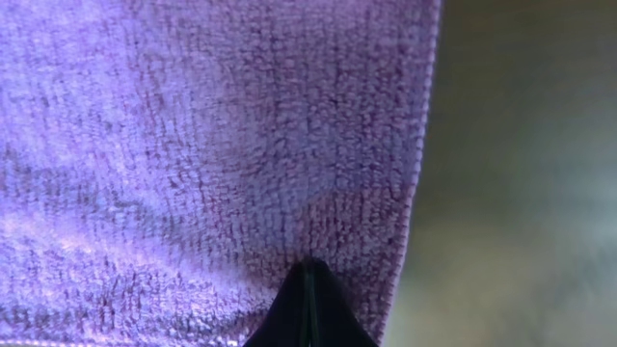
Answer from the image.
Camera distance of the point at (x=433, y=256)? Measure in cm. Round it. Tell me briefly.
9 centimeters, roughly.
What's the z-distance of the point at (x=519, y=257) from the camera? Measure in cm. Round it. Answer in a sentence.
It's 9 centimeters away.
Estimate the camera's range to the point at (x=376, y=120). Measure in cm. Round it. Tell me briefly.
8 centimeters or so.
